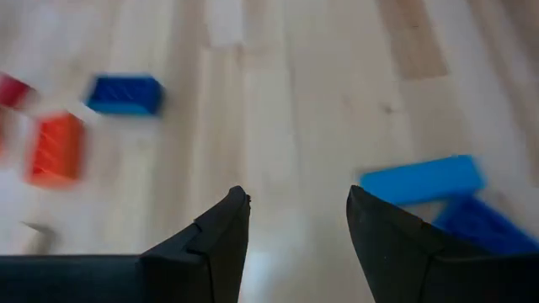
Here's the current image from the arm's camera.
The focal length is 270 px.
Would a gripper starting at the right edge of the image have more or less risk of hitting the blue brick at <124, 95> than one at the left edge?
less
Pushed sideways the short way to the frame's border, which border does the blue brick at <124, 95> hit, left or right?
left
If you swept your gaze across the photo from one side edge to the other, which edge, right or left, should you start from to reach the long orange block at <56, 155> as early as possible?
left
